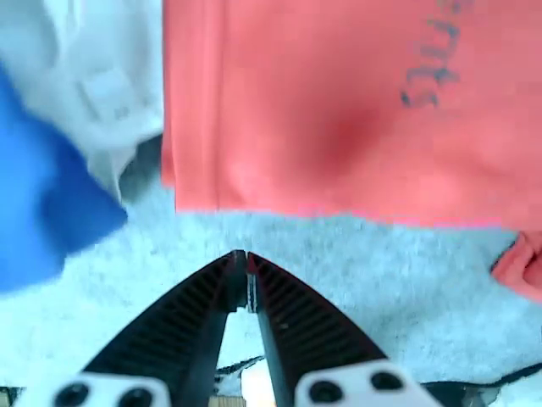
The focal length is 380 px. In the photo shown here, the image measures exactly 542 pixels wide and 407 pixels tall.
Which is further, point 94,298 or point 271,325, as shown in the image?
point 94,298

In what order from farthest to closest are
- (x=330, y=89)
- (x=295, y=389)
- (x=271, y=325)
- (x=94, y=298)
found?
(x=94, y=298), (x=330, y=89), (x=271, y=325), (x=295, y=389)

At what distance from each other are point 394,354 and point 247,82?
0.234m

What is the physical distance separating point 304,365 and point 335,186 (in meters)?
0.080

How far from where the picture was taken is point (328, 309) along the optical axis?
0.335ft

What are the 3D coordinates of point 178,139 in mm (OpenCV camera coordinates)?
(-28, -20, 131)

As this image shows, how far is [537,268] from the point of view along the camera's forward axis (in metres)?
0.217

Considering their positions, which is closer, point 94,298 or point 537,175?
point 537,175

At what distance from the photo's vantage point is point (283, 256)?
0.205 meters

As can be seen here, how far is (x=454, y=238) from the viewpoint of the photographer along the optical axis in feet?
0.686

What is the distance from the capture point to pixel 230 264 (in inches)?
4.92

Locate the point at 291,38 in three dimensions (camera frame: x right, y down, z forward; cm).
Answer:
(1.0, -5.2, 12.6)

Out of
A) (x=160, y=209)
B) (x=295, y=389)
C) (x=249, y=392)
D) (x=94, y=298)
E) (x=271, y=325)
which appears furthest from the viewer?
(x=249, y=392)

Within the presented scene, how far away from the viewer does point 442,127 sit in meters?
0.144

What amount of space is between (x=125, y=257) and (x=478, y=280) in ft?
0.672

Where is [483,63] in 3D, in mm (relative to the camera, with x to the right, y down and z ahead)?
(78, -48, 136)

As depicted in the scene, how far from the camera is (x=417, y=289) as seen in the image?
0.233 metres

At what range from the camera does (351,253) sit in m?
0.208

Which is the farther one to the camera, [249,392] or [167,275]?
[249,392]

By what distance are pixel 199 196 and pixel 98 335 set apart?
0.147 m

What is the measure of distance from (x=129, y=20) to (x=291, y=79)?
53 millimetres

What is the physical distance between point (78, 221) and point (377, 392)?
0.090m

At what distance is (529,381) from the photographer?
0.324 meters
